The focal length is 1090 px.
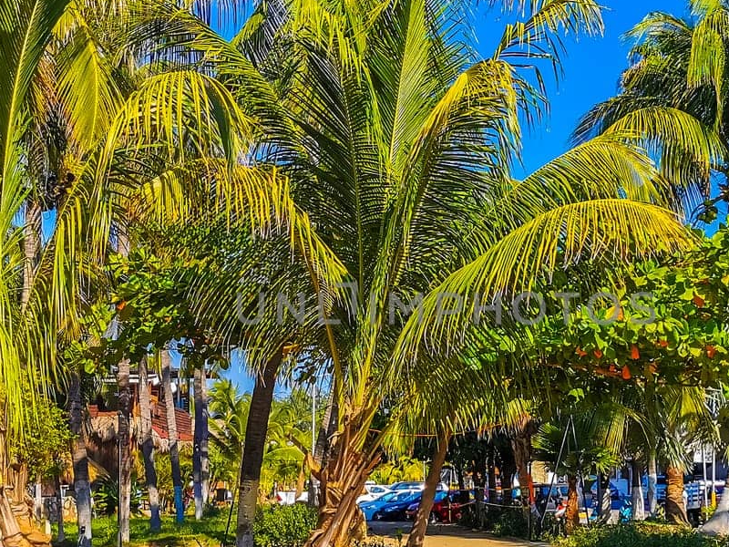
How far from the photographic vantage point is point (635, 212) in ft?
27.3

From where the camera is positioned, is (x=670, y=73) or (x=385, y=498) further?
(x=385, y=498)

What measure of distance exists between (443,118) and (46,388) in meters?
4.20

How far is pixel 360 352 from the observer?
1002cm

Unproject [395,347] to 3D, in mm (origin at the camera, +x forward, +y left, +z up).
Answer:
(9623, -283, -660)

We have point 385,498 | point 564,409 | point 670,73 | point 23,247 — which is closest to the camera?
point 23,247

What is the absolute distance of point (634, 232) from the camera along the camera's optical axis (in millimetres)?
8327

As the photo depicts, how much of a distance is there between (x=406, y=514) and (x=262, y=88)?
31969 millimetres

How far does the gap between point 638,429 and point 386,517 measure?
16.9 m

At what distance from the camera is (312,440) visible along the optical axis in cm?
3677

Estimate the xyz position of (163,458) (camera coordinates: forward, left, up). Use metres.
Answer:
(40.02, 7.29, -6.73)

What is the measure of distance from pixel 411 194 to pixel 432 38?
1476 millimetres

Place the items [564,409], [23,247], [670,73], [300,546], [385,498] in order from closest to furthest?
[23,247], [564,409], [300,546], [670,73], [385,498]

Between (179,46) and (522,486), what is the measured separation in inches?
687

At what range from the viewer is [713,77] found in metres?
16.3

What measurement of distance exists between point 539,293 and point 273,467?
35.6 metres

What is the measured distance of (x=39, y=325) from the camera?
9234 millimetres

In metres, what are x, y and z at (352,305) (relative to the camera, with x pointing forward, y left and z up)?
(10.26, 0.11, -0.31)

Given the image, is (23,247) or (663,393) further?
(663,393)

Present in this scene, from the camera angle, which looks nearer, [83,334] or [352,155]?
[352,155]

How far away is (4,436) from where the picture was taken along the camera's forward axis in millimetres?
8990

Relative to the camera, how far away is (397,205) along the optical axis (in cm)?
995

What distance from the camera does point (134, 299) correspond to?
1201 cm
